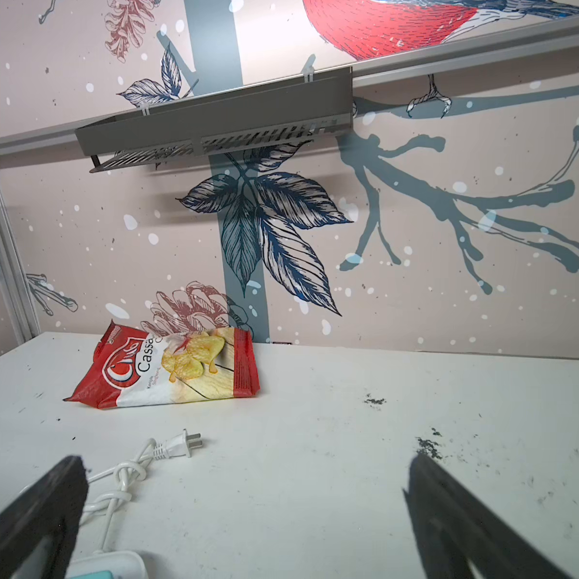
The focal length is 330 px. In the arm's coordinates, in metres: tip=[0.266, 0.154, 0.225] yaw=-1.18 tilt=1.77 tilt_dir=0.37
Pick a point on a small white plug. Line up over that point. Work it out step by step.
Small white plug: pixel (178, 445)
Where the gripper would land: below the picture
Offset right in the picture: about -0.094 m
Offset up in the picture: about 0.249 m
Picture right, in the arm's axes = (cos(yaw), sin(yaw)) = (cos(-1.18), sin(-1.18)) = (0.381, -0.925)
Picture up, in the arm's axes = (-sin(yaw), cos(yaw)) = (0.925, 0.381)
Move = offset right * picture right + offset up * picture up = -0.094 * (0.381, -0.925) + 0.249 * (0.925, 0.381) = (0.195, 0.182) m
Goal = tip + move = (0.266, 0.154) + (0.195, 0.182) = (0.461, 0.336) m
Distance to move = sqrt(0.195^2 + 0.182^2) = 0.267 m
Lined up already (within 0.02 m)? 0.267 >= 0.02, so no
